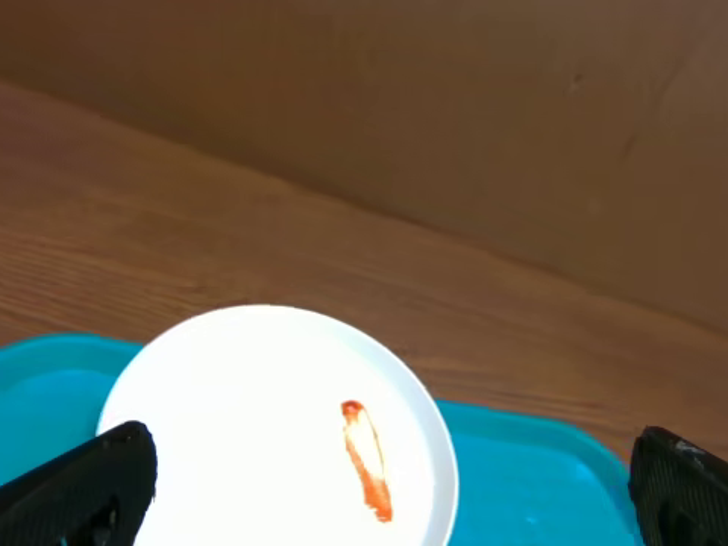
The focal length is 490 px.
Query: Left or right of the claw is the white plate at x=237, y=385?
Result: Left.
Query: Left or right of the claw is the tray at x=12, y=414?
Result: Left.
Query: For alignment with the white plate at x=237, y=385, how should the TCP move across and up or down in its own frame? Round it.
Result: 9 centimetres to the left and 12 centimetres down.
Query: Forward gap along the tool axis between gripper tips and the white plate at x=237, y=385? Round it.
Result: Approximately 16 centimetres.
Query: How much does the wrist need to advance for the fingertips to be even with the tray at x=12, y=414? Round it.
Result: Approximately 12 centimetres.
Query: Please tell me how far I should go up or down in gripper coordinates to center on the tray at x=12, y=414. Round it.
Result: 10 centimetres down.
